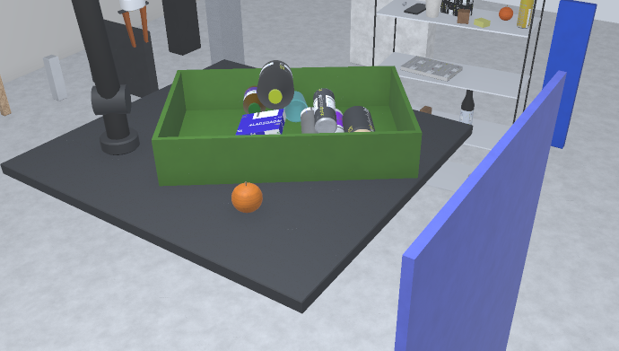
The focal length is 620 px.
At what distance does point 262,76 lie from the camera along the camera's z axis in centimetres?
146.8

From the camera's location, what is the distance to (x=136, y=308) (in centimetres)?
234.9

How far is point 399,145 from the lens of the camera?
140.9 centimetres

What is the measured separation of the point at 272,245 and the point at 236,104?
2.075ft

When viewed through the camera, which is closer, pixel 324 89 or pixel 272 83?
pixel 272 83

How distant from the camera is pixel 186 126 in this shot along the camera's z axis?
66.45 inches

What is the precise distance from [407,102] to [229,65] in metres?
0.761

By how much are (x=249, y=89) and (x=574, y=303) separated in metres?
1.530

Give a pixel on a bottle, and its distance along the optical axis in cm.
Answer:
(252, 101), 154.4 cm

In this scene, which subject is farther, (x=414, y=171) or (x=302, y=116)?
(x=302, y=116)

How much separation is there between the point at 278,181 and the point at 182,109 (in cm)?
42.8

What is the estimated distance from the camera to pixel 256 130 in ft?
4.736

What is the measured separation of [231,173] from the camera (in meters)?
1.431

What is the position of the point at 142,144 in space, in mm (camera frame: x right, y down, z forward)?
(-427, -78, 1608)

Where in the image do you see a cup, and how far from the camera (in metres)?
[295, 108], 1.748 metres

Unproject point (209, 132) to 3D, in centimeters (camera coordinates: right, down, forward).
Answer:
(-26.4, -11.4, 165.6)

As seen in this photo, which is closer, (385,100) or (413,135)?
(413,135)

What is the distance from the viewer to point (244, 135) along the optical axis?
1.393 meters

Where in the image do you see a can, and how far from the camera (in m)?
(325, 111), 1.461 m

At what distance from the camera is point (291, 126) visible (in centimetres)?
168.2

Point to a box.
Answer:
[262,123]
